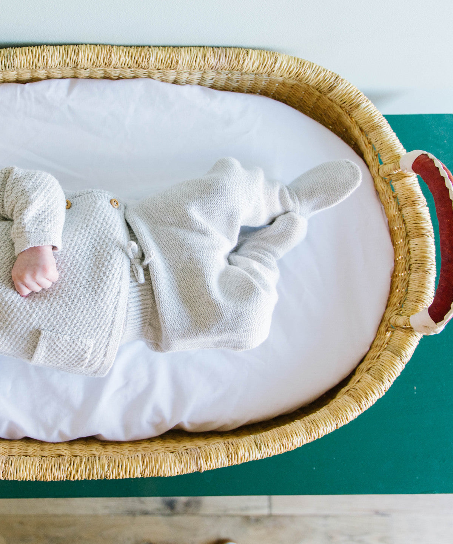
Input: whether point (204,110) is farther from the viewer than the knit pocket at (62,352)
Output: yes
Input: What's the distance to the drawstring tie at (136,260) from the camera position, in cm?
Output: 65.2 cm
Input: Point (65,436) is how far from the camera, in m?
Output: 0.709 m
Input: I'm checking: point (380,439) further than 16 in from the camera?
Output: yes
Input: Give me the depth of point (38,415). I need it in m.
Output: 0.704 m
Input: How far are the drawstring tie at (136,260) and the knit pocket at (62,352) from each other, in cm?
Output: 12.1 cm
